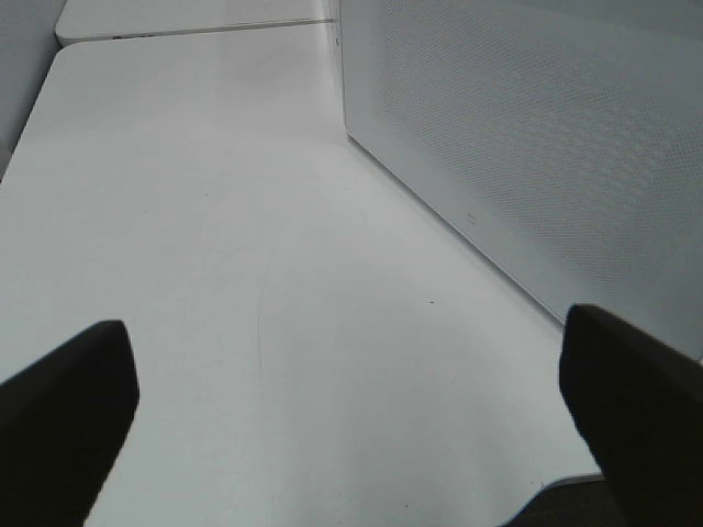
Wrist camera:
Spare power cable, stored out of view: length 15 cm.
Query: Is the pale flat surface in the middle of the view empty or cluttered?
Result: empty, just a few marks
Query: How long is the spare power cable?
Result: The spare power cable is 15 cm long.
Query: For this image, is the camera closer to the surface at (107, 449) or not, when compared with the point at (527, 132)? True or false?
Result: true
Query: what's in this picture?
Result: A wrist-camera view of a bare, lightly marked pale surface with a grey dotted panel standing along the right and two dark gripper fingers at the lower corners.
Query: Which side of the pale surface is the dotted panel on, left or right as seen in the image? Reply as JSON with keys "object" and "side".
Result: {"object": "dotted panel", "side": "right"}
